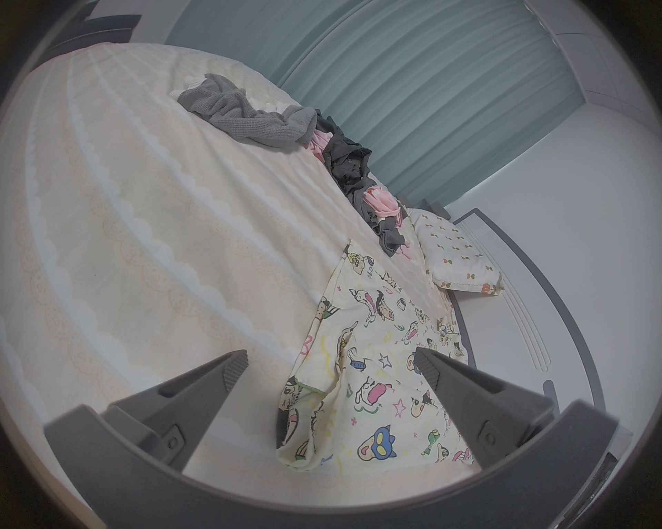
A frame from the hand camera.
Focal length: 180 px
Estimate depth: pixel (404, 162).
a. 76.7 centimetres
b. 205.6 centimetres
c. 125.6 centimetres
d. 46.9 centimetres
c
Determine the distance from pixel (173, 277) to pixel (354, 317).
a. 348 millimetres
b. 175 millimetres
b
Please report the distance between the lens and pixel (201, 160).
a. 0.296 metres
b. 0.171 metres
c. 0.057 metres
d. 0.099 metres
b
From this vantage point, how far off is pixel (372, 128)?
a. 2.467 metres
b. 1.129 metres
b
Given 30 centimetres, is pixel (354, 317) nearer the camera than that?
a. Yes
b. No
a
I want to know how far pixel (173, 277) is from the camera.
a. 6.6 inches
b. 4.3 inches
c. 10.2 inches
b
